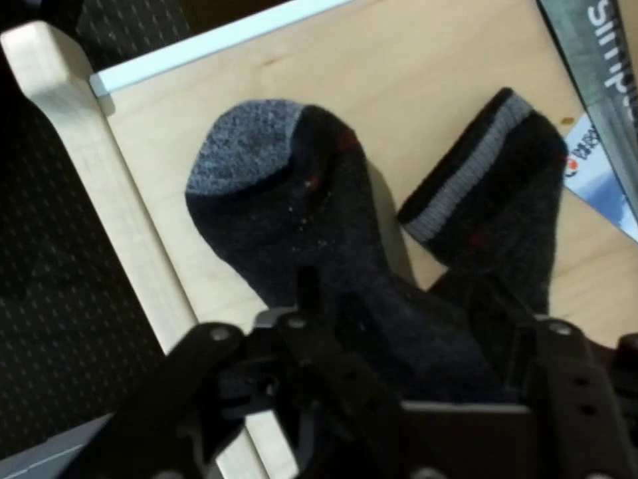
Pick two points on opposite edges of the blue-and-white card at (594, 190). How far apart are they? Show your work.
Real size ≈ 2.0 cm
Opposite edges: (579, 197), (617, 180)
Size in the image = √((617 - 579)² + (197 - 180)²) = 42 px
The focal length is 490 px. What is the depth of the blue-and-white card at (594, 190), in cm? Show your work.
Depth = focal length · real size / size in the image = 490 · 2.0 / 42 = 23.3 cm
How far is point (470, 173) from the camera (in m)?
0.211
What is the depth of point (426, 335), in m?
0.179
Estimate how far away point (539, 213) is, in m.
0.208
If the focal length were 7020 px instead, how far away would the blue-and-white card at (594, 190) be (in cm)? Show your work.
Depth = focal length · real size / size in the image = 7020 · 2.0 / 42 = 334.3 cm
